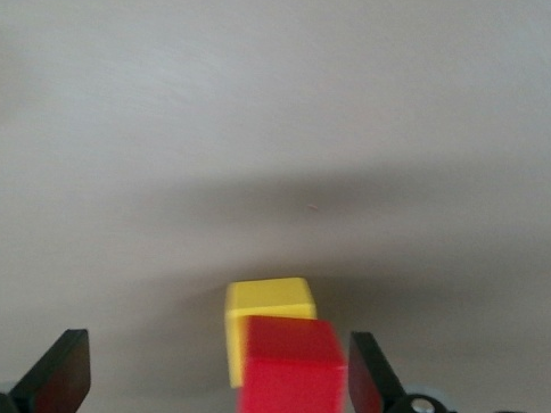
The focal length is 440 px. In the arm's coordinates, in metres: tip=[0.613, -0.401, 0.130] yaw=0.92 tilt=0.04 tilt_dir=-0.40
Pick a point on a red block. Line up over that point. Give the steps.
Red block: at (292, 394)
Going straight down, the gripper lands at: (231, 239)
Offset right in the image ≈ 0.030 m
Offset up in the image ≈ -0.046 m
Image right, in the arm's axes = (cos(yaw), sin(yaw)) = (cos(0.92), sin(0.92)) = (0.606, 0.796)
Image up, in the arm's axes = (-sin(yaw), cos(yaw)) = (-0.796, 0.606)
Move = offset right × image right + offset up × image up = 0.030 × (0.606, 0.796) + (-0.046) × (-0.796, 0.606) = (0.055, -0.004) m
New position = tip + move = (0.613, -0.401) + (0.055, -0.004) = (0.668, -0.405) m
Length of the move = √(0.055² + (-0.004)²) = 0.055 m
Lined up already (within 0.02 m)? 0.055 ≥ 0.02, so no
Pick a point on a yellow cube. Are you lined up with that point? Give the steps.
Yellow cube: at (284, 297)
Going straight down, the gripper lands at: (231, 239)
Offset right in the image ≈ 0.033 m
Offset up in the image ≈ -0.029 m
Image right, in the arm's axes = (cos(yaw), sin(yaw)) = (cos(0.92), sin(0.92)) = (0.606, 0.796)
Image up, in the arm's axes = (-sin(yaw), cos(yaw)) = (-0.796, 0.606)
Move = offset right × image right + offset up × image up = 0.033 × (0.606, 0.796) + (-0.029) × (-0.796, 0.606) = (0.043, 0.009) m
New position = tip + move = (0.613, -0.401) + (0.043, 0.009) = (0.656, -0.392) m
Length of the move = √(0.043² + 0.009²) = 0.044 m
Lined up (within 0.02 m)? 0.044 ≥ 0.02, so no
